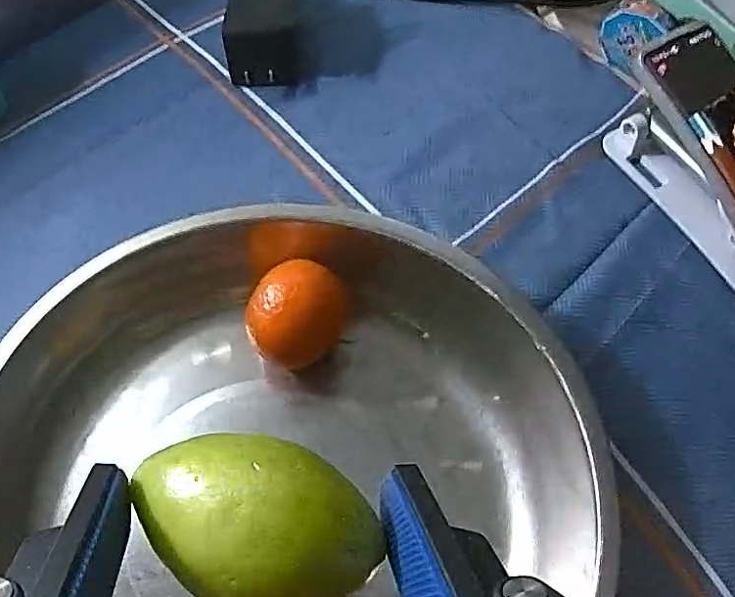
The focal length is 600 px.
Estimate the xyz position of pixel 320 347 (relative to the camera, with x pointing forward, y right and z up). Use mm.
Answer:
(213, -17, -18)

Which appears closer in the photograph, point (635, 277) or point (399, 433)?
point (399, 433)

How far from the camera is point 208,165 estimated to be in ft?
0.937

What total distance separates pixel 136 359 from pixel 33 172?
0.462ft

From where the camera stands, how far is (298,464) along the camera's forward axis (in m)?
0.110

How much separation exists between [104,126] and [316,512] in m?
0.277

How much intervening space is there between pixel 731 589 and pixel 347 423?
6.88 inches

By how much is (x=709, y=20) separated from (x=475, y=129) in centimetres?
16.4

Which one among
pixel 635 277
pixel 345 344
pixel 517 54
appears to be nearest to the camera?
pixel 345 344

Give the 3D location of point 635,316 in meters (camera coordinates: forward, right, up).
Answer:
(0.248, 0.120, -0.007)

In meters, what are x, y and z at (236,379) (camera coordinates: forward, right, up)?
(0.230, -0.051, -0.032)

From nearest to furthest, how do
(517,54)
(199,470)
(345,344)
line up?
(199,470)
(345,344)
(517,54)

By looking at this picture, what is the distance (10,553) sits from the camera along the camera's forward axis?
0.179 metres

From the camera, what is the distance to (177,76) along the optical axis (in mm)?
322

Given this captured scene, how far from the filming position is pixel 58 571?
0.244 ft

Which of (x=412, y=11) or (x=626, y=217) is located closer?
(x=626, y=217)

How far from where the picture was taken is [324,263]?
0.236 m

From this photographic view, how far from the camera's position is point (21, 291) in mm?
247

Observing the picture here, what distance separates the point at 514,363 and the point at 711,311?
0.118m

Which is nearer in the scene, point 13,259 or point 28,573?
point 28,573

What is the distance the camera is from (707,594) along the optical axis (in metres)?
0.187

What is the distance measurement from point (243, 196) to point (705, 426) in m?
0.233

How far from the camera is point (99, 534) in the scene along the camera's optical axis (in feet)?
0.294
